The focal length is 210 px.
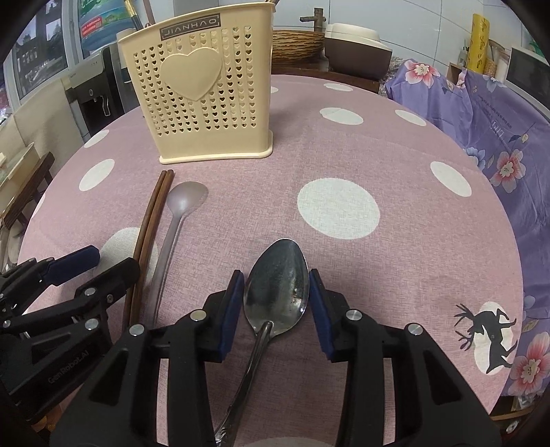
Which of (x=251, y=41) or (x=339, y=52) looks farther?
(x=339, y=52)

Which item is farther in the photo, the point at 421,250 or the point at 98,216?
the point at 98,216

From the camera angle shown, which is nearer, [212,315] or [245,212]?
[212,315]

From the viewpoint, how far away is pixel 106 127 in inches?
13.52

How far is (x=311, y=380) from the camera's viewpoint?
0.295 ft

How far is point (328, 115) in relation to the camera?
0.29 meters

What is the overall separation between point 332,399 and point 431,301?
9.5cm

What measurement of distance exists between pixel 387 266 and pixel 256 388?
0.382 feet

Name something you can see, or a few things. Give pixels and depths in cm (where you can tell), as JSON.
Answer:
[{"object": "pink polka-dot tablecloth", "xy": [378, 155], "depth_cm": 22.2}, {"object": "purple floral cloth", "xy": [481, 113]}, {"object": "metal spoon", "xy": [277, 284], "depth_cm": 10.6}, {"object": "cream perforated utensil holder", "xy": [203, 93], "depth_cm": 15.4}]

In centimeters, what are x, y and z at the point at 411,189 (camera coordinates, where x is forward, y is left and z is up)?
(18.5, -14.2, 3.4)

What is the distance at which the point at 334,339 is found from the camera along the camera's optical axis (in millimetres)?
66

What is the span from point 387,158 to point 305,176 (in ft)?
0.37

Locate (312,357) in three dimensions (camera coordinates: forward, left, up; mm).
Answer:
(99, -21, -75)

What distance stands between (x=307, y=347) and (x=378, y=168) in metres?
0.19

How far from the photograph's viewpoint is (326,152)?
0.724ft

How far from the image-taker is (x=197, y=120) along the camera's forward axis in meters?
0.18

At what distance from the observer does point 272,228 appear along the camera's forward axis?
0.511ft

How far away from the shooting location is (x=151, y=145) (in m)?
0.25
